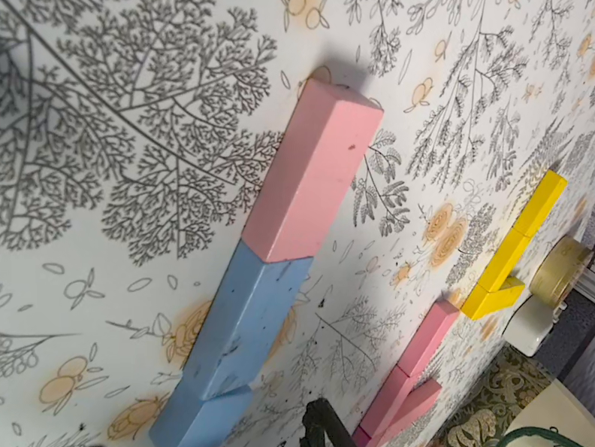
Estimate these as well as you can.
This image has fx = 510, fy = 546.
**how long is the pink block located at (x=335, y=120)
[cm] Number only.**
6.1

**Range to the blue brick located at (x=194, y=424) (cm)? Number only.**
19.2

